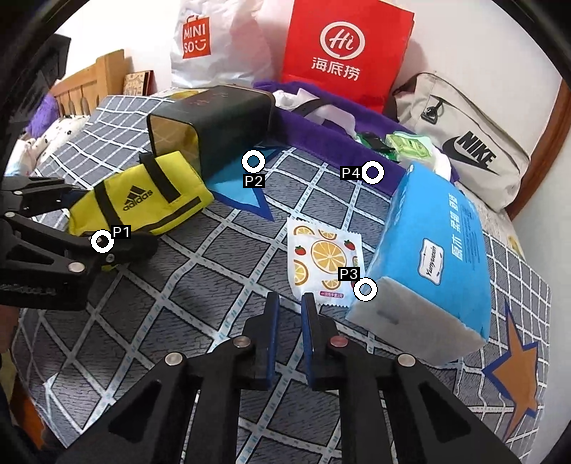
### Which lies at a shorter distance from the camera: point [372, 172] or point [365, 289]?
point [365, 289]

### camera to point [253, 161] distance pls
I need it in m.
0.218

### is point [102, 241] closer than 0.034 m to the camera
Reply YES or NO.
NO.

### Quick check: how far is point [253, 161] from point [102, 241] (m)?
0.171

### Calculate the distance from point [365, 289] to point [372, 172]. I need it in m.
0.155

